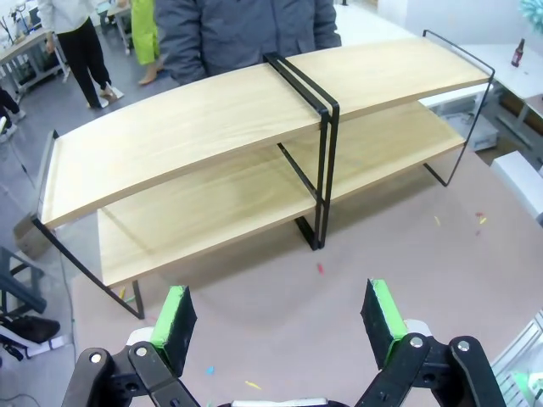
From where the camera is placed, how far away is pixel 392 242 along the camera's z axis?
0.66m

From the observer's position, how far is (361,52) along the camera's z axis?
512 mm

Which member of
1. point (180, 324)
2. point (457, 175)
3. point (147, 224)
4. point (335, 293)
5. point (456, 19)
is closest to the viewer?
point (180, 324)

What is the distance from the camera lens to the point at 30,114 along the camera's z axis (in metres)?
2.87

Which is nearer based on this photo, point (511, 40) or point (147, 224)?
point (147, 224)

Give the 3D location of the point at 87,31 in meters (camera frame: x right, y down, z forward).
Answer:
(-1.404, -1.348, 1.784)

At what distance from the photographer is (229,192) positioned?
1.863 feet

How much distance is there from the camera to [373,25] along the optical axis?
139.0cm

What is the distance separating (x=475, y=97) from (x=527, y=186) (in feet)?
2.03

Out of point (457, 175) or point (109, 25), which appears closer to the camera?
point (457, 175)

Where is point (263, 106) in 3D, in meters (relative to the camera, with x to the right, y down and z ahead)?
(-0.011, -0.143, 0.418)

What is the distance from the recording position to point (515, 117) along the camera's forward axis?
6.495 ft

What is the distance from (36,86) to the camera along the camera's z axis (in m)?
3.42

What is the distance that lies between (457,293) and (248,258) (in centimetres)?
46.9

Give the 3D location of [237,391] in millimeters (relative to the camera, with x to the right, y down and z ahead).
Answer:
(-63, 335, 493)

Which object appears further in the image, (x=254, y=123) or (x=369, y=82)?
(x=369, y=82)

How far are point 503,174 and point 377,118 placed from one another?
1.12 meters

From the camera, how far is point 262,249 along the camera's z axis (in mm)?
667

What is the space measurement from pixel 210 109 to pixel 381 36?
1280mm

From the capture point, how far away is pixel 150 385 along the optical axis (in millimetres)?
73

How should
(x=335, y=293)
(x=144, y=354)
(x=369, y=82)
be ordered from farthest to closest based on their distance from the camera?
(x=335, y=293)
(x=369, y=82)
(x=144, y=354)

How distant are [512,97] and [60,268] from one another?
3634mm

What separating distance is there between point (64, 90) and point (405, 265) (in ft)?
13.49
